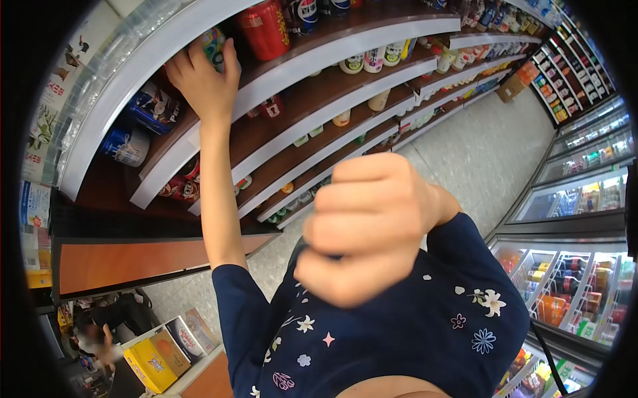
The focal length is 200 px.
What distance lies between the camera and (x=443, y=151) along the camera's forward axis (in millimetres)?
1524

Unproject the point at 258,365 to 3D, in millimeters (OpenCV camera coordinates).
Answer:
(-83, 178, 175)

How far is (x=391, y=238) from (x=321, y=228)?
0.105 ft

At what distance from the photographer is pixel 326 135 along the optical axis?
2.378ft

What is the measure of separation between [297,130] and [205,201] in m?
0.288

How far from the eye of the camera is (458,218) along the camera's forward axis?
26.8cm

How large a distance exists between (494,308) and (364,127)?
0.760m

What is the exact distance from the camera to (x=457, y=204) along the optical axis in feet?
0.936

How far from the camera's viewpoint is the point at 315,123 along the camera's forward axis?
0.464 meters

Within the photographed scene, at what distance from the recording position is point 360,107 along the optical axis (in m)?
0.697

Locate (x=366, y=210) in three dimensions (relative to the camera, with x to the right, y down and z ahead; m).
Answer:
(0.017, -0.001, 0.097)

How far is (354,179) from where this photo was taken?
0.107m

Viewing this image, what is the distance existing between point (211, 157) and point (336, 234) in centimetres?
23.4

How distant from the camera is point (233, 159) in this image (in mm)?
449

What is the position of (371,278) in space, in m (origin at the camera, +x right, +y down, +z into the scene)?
(0.018, 0.029, 0.084)

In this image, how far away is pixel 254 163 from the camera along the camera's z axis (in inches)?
18.43
